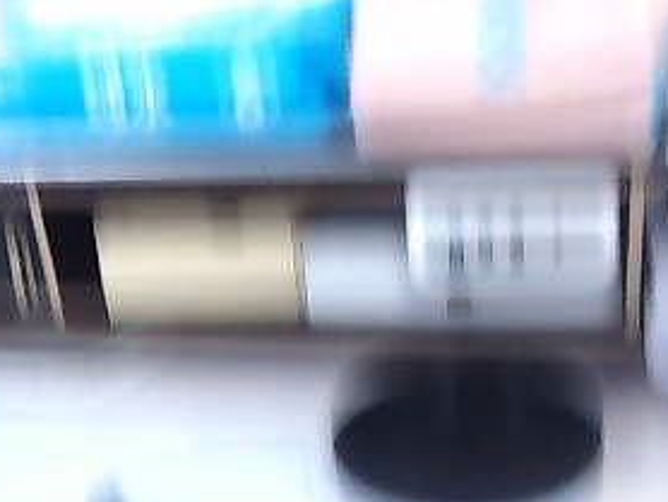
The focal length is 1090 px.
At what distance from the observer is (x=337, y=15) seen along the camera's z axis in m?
0.455

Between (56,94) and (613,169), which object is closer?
(613,169)

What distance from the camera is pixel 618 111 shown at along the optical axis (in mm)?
395

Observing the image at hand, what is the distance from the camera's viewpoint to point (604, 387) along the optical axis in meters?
0.474

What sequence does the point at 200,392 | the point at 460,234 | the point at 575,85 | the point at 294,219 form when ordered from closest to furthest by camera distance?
the point at 575,85
the point at 460,234
the point at 294,219
the point at 200,392

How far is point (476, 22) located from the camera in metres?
0.410

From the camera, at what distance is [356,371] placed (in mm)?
501

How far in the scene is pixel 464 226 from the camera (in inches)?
16.86

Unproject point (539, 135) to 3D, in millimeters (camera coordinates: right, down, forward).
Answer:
(72, -40, 404)

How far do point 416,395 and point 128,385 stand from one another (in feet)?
0.472

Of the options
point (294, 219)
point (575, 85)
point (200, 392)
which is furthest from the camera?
point (200, 392)

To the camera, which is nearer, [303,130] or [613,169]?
[613,169]

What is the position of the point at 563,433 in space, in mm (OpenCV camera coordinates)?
(85, 68, 416)

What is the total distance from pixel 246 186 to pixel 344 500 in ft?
0.427

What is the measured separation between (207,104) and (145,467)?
15.0cm

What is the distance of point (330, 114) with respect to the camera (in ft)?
1.445

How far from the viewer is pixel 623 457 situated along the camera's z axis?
1.400ft

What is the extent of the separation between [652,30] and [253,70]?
14.4 cm

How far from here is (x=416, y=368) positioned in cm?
46.4

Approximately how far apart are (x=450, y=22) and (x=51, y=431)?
9.49 inches

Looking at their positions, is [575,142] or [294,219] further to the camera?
[294,219]

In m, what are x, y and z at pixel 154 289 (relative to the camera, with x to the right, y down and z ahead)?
(-0.078, 0.017, 0.474)

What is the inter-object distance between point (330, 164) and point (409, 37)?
5.6 centimetres
